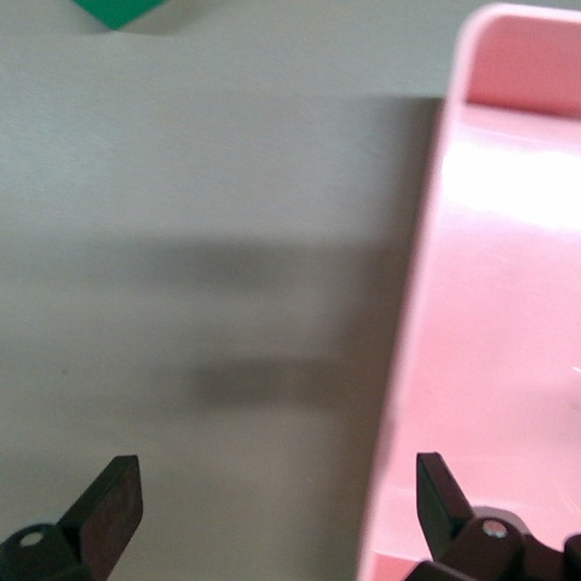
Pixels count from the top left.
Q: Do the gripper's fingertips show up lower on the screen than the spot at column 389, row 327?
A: Yep.
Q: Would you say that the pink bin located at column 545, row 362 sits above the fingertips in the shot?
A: Yep.
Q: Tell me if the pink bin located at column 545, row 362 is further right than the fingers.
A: Yep.
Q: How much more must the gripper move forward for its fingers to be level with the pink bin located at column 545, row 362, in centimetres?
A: 12.2
